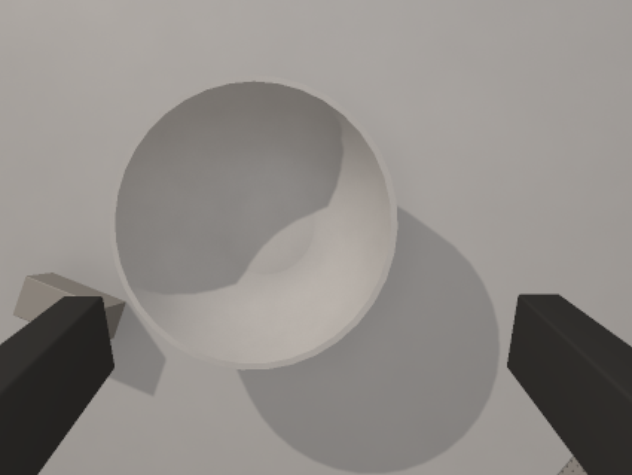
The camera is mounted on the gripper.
The range from the camera to the block at (55, 288) is 23 cm.
The z-distance from the camera to the surface at (240, 325) is 22 cm.
A string stretched from the block at (55, 288) to the surface at (240, 325) would measure 11 cm.
The surface at (402, 139) appears at a camera distance of 24 cm.
Between the surface at (423, 440) and the surface at (391, 81), the distance is 20 cm.
The estimated depth of the surface at (391, 81) from the camera is 24 cm.
